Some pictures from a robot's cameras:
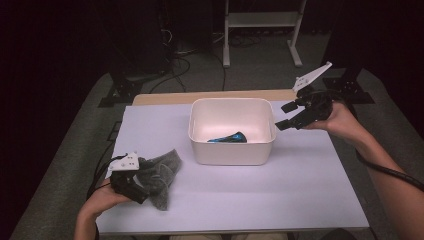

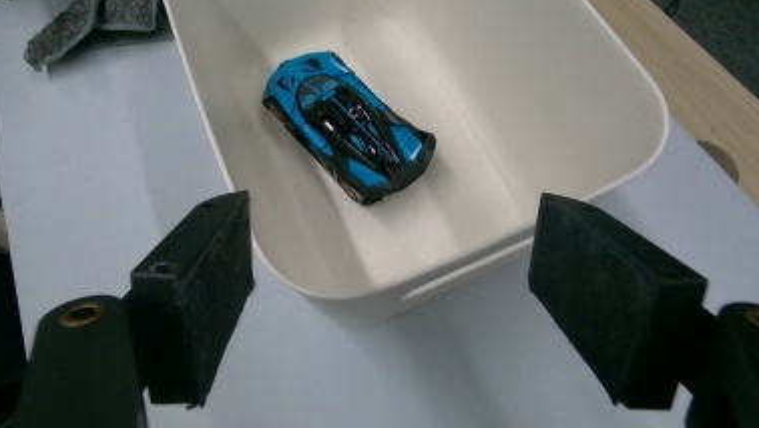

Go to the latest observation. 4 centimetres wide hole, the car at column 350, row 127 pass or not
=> No.
